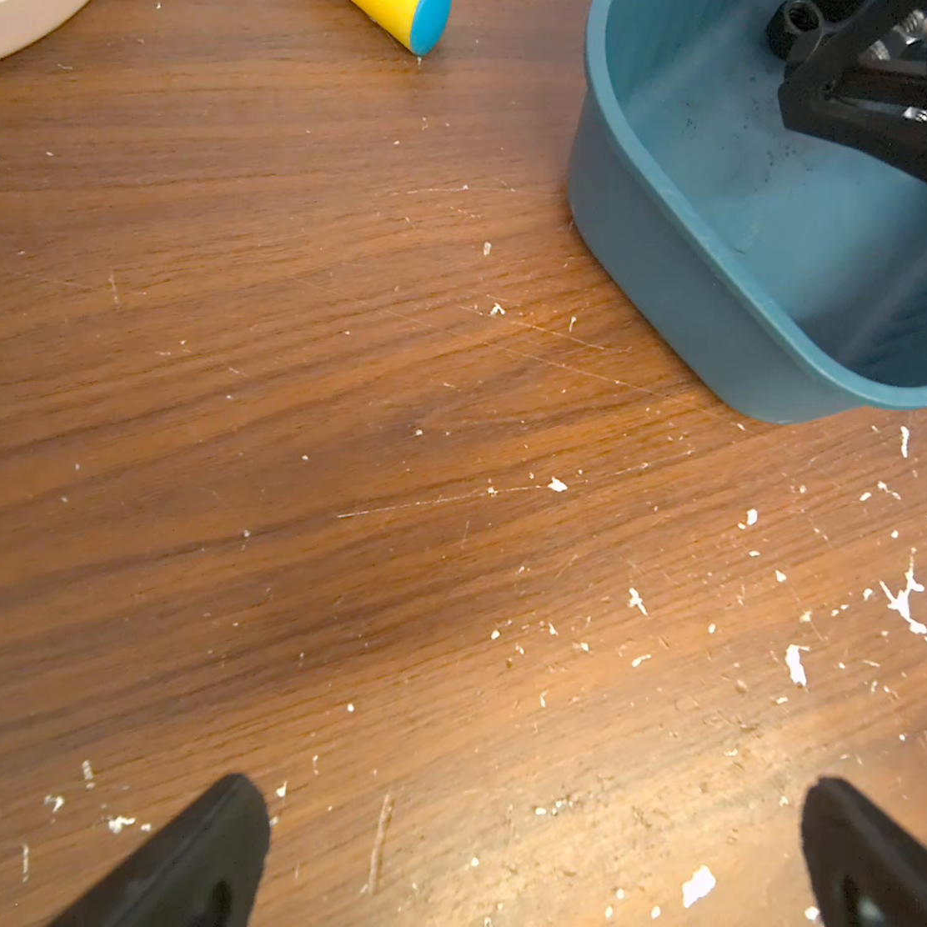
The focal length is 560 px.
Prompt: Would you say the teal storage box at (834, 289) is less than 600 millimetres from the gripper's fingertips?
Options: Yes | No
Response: Yes

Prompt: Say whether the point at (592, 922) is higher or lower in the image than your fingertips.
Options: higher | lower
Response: lower

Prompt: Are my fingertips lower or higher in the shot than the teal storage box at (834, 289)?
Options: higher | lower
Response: lower

